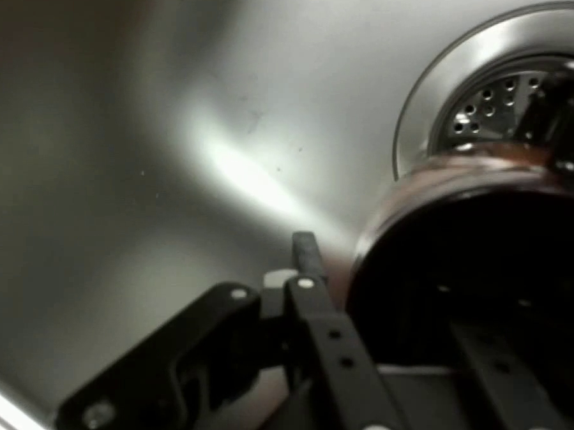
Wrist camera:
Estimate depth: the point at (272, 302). Around 12.6 centimetres.
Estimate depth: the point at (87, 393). Around 8.5 centimetres.
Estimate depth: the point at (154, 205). Around 22.5 centimetres.
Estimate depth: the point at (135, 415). Around 8.1 centimetres.
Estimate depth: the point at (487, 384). Around 8.6 centimetres.
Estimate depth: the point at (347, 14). Around 22.0 centimetres.
